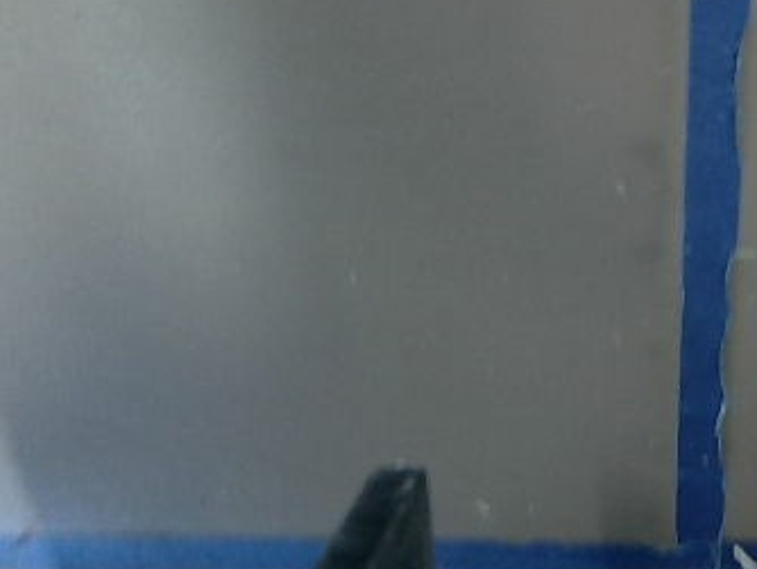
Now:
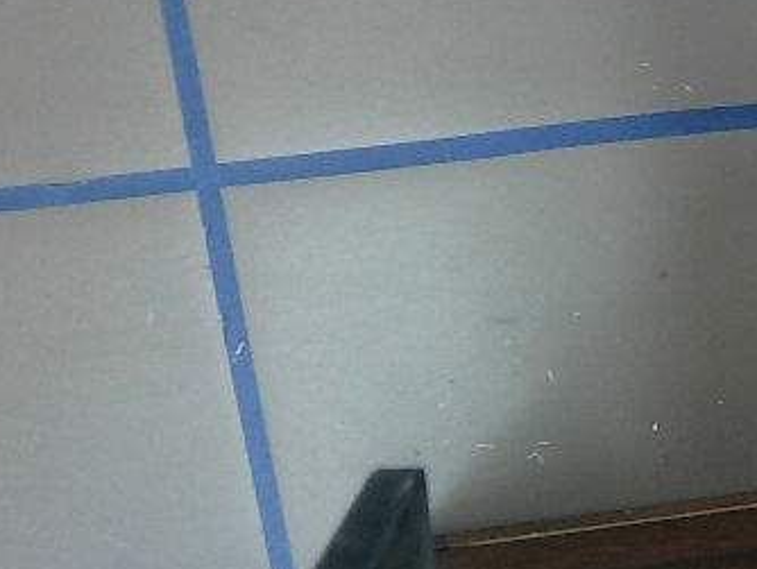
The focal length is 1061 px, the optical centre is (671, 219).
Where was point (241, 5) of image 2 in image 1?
out of view
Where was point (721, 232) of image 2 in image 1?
out of view
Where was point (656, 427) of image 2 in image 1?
out of view
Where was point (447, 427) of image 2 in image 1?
out of view
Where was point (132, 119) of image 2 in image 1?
out of view
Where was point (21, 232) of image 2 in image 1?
out of view
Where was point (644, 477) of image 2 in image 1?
out of view
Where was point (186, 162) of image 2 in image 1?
out of view
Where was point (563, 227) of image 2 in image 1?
out of view
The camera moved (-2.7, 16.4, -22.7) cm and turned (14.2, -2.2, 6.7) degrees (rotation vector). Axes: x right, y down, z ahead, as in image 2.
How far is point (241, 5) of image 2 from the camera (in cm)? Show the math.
Match in image 1: out of view, so can't triangulate
Depth: about 41.6 cm
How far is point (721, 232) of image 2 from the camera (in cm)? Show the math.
Match in image 1: out of view, so can't triangulate
Depth: about 43.1 cm
